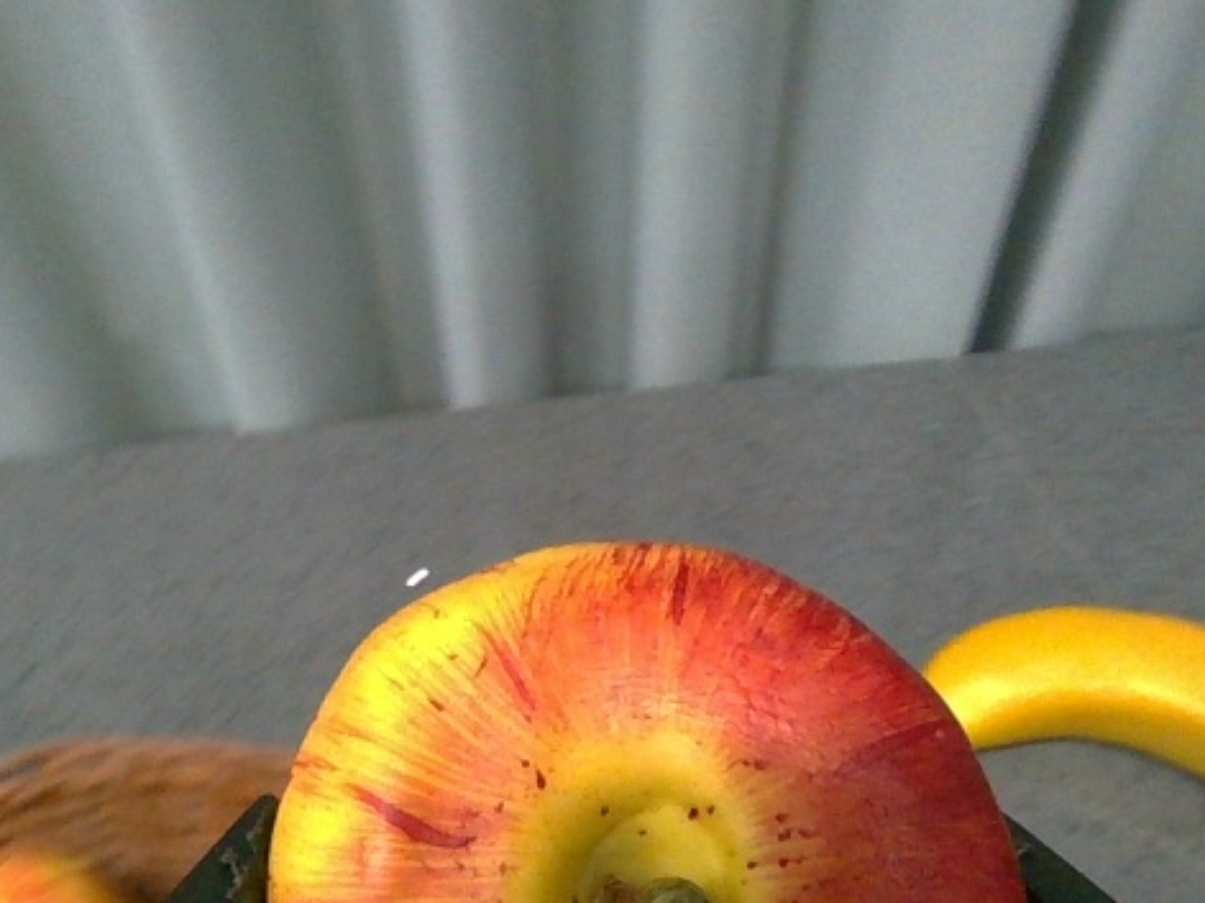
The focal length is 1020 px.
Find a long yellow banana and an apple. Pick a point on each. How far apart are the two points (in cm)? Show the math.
Long yellow banana: pixel (1203, 699), depth: about 30.0 cm
Apple: pixel (645, 886), depth: about 7.7 cm
Offset in the image plane: about 19.8 cm
Depth offset = 30.0 - 7.7 = 22.3 cm
Straight-line distance = sqrt(offset in the image plane^2 + depth offset^2) = sqrt(19.8^2 + 22.3^2) = 29.8 cm
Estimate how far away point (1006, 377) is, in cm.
47.4
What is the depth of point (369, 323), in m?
0.470
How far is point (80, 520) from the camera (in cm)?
43.9
